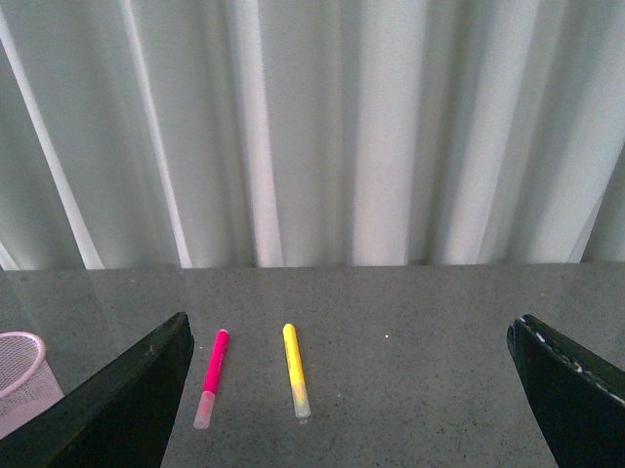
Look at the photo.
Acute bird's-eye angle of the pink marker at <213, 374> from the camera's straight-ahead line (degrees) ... 0
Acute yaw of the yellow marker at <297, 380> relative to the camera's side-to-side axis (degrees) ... 81
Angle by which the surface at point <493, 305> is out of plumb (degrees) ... 90
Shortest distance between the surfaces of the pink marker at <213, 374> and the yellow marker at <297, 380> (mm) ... 71
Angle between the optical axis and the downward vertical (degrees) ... 62
